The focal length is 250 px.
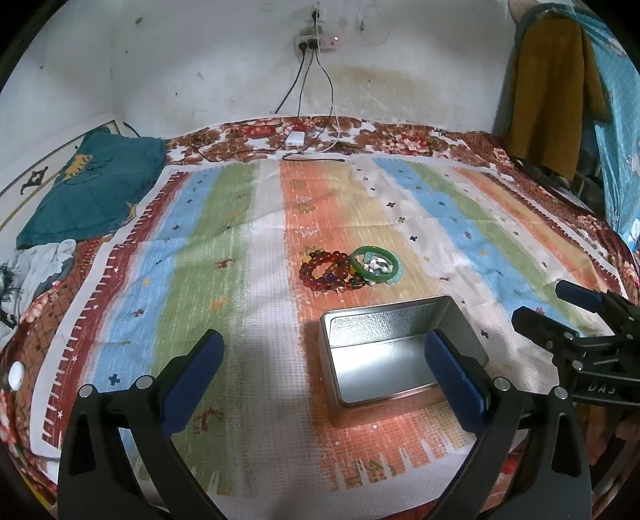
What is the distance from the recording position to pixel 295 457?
16.3 cm

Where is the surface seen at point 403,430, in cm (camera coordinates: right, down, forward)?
(7.4, 15.8, 18.7)

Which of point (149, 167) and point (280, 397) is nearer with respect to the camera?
point (280, 397)

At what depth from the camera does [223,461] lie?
14.7 cm

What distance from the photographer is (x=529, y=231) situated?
1.663 feet

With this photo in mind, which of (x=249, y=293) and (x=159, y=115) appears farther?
(x=159, y=115)

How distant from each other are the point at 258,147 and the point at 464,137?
100.6 centimetres

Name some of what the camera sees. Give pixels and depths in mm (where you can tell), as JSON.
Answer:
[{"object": "green bangle", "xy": [375, 261]}, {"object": "teal pillow", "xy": [92, 188]}, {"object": "white charger", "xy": [294, 140], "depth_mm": 849}, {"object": "floral bed sheet", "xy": [400, 136], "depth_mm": 933}]

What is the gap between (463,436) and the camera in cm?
16.6

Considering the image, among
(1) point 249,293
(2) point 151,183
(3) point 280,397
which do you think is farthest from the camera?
(2) point 151,183

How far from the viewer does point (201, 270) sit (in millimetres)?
346

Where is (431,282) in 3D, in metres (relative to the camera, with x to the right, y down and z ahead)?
(0.161, 0.027, 0.348)

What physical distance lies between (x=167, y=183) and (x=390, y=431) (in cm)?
79.2

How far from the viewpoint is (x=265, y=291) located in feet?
1.053

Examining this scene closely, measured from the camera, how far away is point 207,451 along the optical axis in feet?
0.497

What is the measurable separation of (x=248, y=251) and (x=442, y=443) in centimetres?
37.4

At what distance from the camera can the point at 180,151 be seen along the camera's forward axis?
0.760 m

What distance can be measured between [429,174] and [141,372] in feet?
2.839
